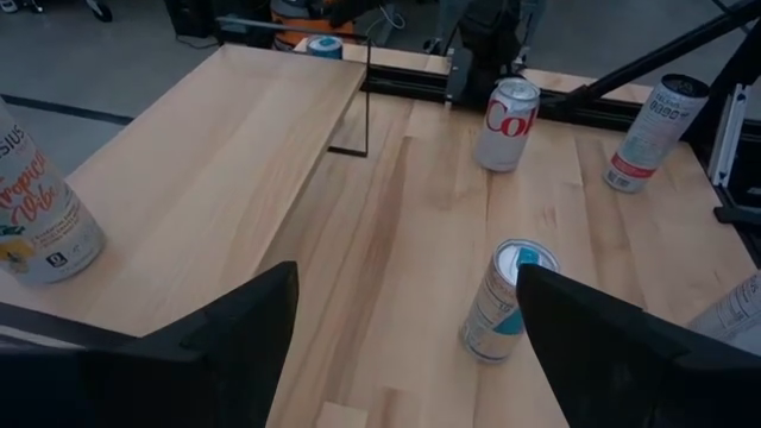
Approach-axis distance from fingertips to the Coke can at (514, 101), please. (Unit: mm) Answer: 417 millimeters.
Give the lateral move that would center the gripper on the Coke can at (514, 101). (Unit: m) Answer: Right: 0.156 meters.
